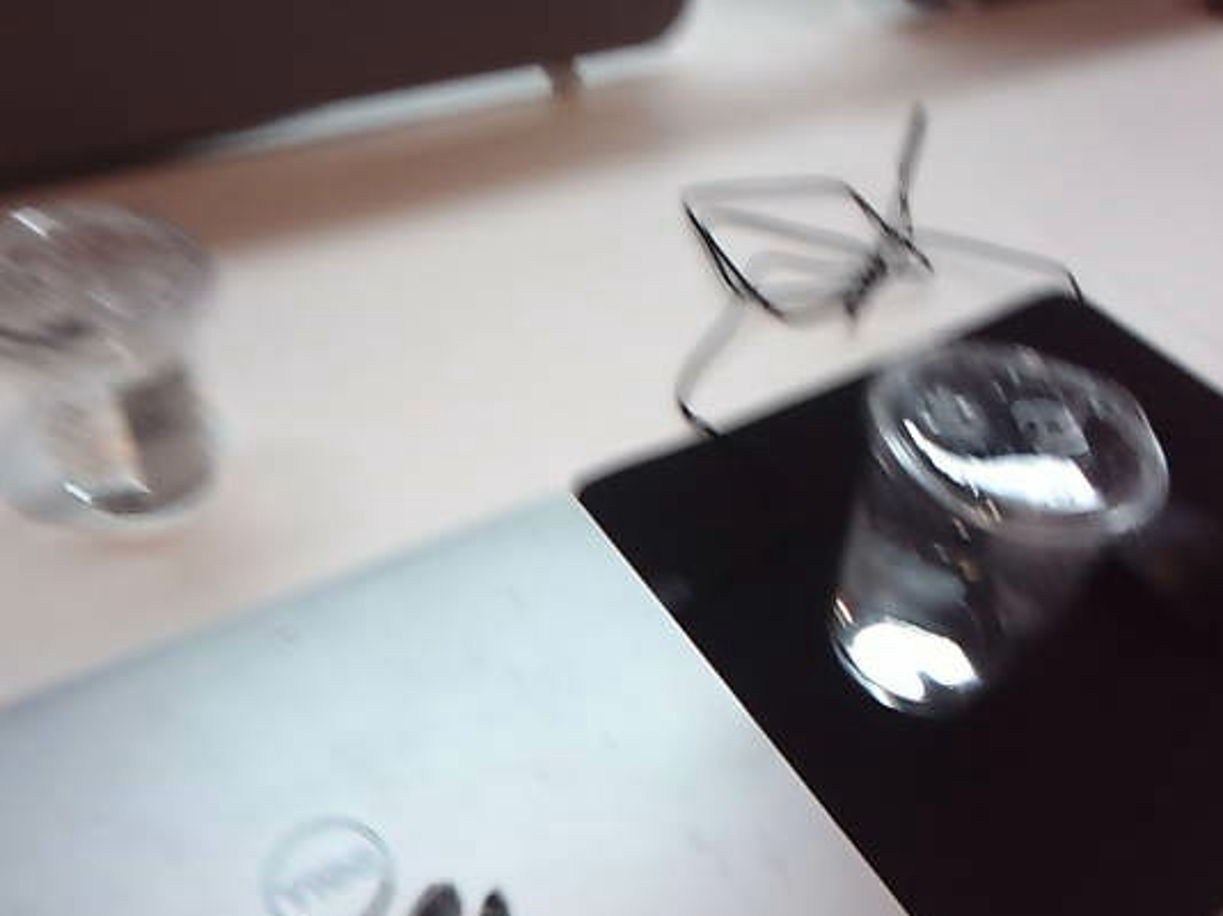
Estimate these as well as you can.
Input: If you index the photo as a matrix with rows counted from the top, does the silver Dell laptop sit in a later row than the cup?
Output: Yes
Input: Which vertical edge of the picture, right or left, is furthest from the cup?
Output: Left
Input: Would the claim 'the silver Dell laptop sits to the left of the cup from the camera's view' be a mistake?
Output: No
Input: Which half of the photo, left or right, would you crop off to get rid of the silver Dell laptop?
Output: Left
